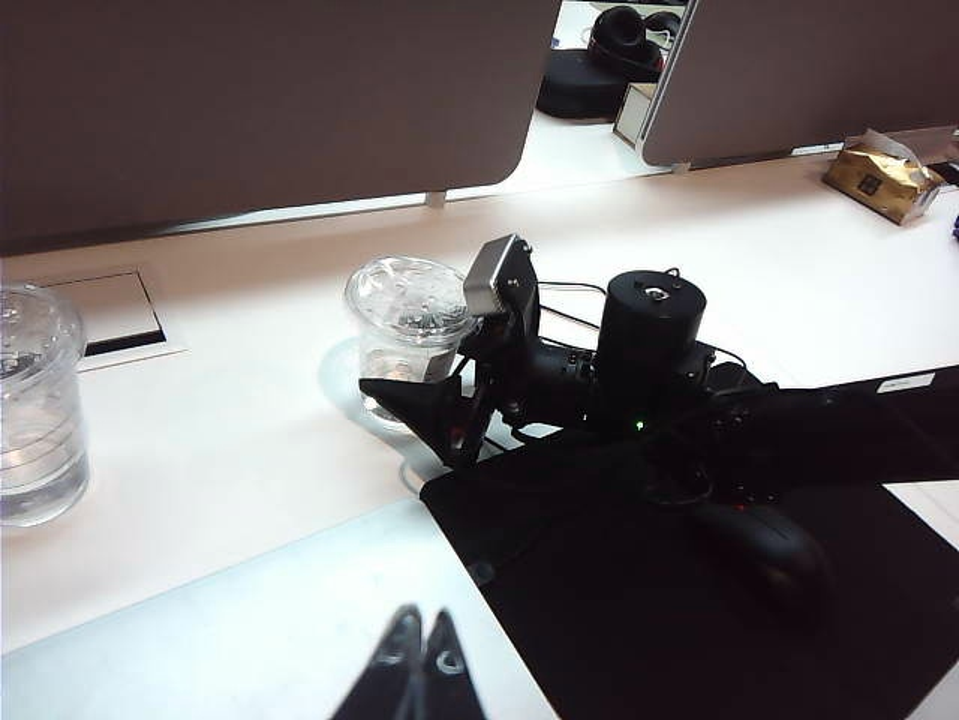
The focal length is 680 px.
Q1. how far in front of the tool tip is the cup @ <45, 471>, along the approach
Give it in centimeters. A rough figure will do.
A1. 24cm.

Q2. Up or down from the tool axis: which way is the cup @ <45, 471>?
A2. Down.

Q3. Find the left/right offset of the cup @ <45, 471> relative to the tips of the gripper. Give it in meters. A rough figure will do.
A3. 0.25m left.

